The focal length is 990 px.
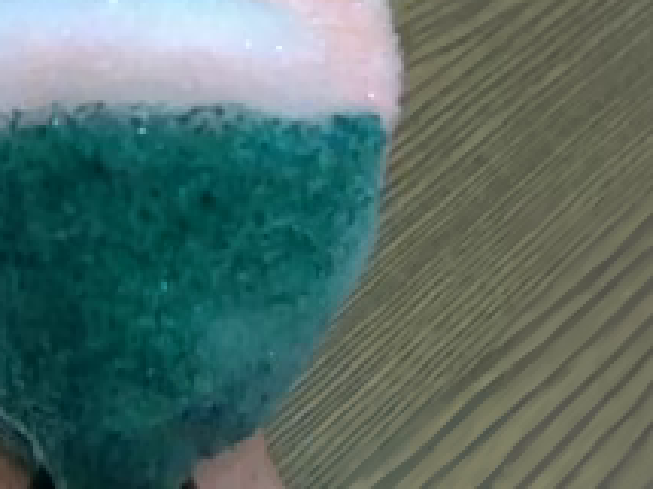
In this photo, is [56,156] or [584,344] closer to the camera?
[56,156]

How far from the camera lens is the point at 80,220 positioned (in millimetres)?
72

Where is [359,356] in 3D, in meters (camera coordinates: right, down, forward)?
(0.009, 0.038, 0.356)

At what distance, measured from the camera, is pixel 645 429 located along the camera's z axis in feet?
1.26

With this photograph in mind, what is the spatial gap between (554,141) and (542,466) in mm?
124

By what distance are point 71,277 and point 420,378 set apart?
295mm

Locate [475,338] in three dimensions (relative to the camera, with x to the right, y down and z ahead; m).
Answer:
(0.050, 0.032, 0.373)

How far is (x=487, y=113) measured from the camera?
404 mm

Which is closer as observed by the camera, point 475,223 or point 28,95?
point 28,95

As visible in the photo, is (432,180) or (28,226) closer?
(28,226)

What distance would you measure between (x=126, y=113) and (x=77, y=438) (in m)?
0.03

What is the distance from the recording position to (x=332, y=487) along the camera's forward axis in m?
0.34

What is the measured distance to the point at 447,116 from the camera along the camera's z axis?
15.63 inches

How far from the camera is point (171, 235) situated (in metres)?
0.07

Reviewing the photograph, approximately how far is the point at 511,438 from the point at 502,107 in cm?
12.7

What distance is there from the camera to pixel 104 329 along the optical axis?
7.5cm

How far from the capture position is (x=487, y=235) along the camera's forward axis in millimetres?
387

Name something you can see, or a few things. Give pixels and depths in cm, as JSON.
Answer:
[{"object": "sponge", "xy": [56, 235], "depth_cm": 7.2}]
